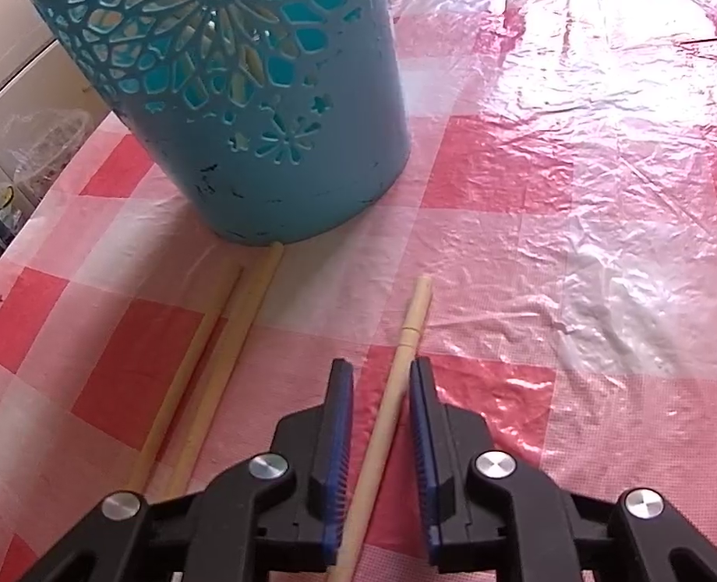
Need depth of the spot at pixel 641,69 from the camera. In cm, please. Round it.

18 centimetres.

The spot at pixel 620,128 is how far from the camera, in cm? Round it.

16 centimetres.

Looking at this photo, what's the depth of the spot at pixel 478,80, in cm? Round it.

21 centimetres.

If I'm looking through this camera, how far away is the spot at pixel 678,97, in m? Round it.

0.16 metres.

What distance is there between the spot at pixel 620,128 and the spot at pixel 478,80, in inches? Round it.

3 inches.

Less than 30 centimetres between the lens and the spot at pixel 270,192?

Yes.

